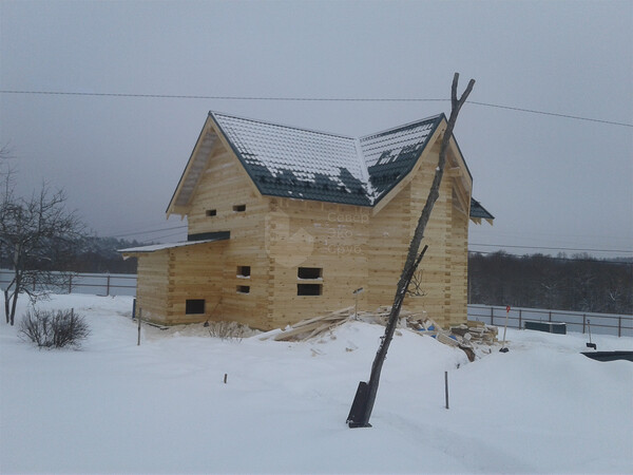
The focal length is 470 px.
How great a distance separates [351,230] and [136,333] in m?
8.57

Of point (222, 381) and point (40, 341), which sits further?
point (40, 341)

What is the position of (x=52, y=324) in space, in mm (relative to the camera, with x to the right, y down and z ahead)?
(-6699, 2206, 12000)

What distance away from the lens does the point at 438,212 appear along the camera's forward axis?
19.8 m

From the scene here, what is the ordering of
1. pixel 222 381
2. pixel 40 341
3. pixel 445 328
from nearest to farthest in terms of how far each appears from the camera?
pixel 222 381 → pixel 40 341 → pixel 445 328

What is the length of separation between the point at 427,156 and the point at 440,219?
2.65 meters

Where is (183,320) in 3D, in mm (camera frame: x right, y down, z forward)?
(-4991, 3097, 17703)

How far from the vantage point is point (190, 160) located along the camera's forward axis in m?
19.8

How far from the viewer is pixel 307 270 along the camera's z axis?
1777 cm

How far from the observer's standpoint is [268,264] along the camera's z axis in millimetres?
16453

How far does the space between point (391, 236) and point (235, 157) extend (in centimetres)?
679

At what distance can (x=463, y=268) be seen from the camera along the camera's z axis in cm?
2264

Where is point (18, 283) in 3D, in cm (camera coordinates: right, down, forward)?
(-983, 151, 1561)

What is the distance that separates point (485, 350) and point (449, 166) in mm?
8004

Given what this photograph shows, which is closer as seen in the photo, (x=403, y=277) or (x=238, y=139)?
(x=403, y=277)

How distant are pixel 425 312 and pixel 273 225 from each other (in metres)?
6.21

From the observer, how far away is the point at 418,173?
1927 cm

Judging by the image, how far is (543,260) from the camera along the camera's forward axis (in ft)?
233

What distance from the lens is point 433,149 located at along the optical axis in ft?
65.8

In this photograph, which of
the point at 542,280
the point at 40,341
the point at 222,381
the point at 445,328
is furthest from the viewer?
the point at 542,280

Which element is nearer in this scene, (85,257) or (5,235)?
(5,235)

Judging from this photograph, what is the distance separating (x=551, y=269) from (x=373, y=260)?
58273mm

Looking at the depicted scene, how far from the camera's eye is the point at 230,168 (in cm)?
1891
